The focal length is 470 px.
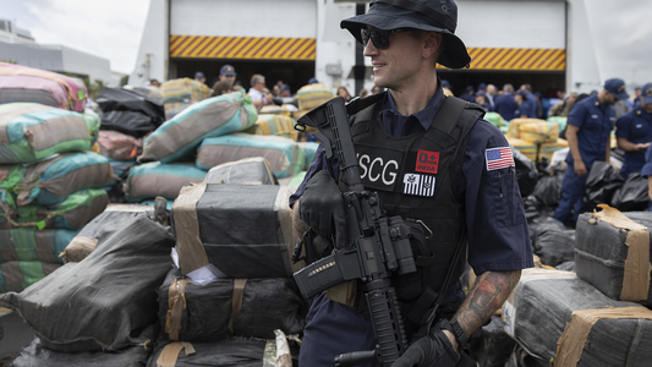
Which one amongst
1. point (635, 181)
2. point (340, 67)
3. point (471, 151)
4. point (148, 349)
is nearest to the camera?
point (471, 151)

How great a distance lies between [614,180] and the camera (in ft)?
12.4

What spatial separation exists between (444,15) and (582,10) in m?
9.81

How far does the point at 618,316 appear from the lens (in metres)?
1.50

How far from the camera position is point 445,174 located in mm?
1273

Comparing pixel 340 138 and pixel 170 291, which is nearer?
pixel 340 138

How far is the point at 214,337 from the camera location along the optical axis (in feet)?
6.41

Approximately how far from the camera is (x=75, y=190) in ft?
12.0

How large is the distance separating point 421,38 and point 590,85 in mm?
9637

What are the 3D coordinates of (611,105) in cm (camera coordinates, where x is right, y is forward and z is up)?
(263, 424, 72)

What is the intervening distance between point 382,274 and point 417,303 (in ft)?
0.51

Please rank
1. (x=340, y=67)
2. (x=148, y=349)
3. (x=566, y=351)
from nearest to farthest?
1. (x=566, y=351)
2. (x=148, y=349)
3. (x=340, y=67)

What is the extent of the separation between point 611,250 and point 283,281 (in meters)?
1.26

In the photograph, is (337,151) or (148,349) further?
(148,349)

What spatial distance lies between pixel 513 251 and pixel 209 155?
2.69m

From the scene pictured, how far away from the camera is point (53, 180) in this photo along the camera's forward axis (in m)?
3.51

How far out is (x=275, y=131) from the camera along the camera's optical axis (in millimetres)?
4574

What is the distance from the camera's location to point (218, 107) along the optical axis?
11.8 feet

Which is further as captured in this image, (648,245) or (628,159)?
(628,159)

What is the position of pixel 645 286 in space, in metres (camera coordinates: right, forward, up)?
(1.12, 1.59, -0.36)

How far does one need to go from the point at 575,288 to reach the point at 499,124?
5533 mm

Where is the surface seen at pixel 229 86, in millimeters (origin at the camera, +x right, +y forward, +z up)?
(-1235, 6236, 1248)

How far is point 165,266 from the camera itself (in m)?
2.14
